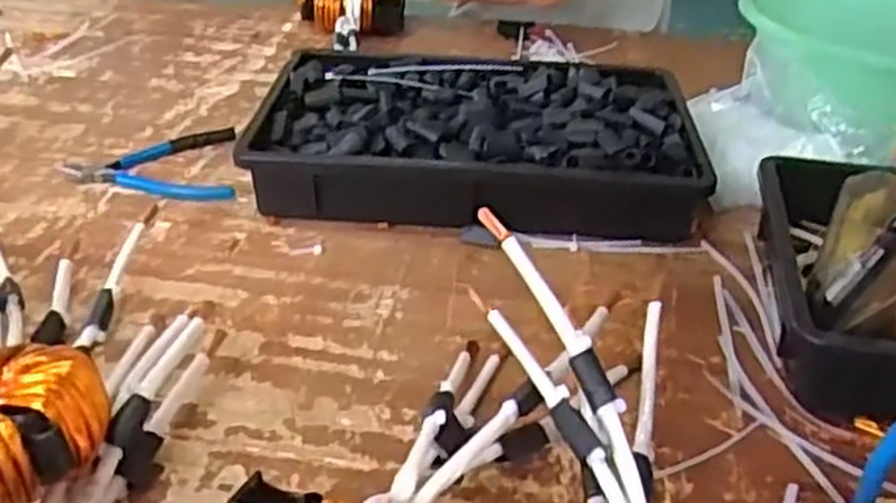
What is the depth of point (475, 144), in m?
0.751
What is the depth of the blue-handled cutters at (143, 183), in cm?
78.7
